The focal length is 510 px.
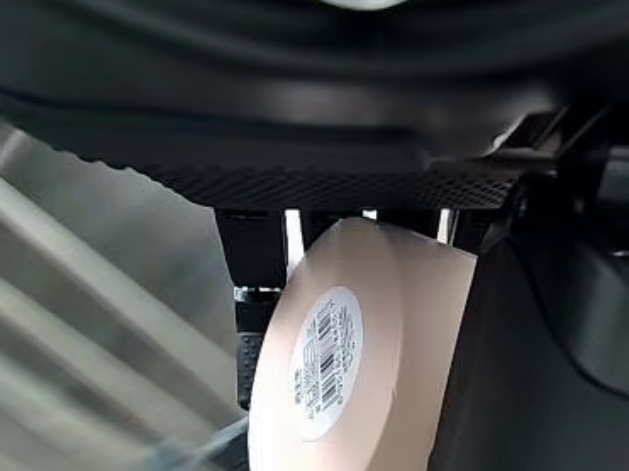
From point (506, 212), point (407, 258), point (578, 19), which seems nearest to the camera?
point (578, 19)

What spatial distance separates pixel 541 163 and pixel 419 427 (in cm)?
4.9

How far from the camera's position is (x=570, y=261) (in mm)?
56

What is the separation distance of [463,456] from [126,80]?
66 millimetres

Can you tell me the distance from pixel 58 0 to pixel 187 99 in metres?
0.013

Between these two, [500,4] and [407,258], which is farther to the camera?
[407,258]

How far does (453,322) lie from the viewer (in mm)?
88

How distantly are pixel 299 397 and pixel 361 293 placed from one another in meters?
0.029

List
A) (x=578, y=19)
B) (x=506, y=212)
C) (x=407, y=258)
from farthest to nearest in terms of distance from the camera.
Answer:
(x=407, y=258)
(x=506, y=212)
(x=578, y=19)

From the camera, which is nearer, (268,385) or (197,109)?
(197,109)

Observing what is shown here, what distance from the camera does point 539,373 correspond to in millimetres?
59

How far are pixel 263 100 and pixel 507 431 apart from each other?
52 mm

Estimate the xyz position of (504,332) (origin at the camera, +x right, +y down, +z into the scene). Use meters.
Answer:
(0.025, 0.013, 0.065)

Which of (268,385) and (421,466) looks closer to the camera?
(421,466)

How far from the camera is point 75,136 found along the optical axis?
6.9cm

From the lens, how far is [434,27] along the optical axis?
0.162 ft

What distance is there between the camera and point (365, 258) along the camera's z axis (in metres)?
0.103

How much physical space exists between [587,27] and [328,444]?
0.081 m

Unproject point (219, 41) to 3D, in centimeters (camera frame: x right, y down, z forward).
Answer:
(-0.9, -1.9, 5.5)

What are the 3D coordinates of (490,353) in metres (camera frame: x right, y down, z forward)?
(0.025, 0.016, 0.067)

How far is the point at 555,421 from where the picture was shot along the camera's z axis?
5.9cm

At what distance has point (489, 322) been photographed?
68 mm

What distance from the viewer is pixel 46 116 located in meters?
0.067
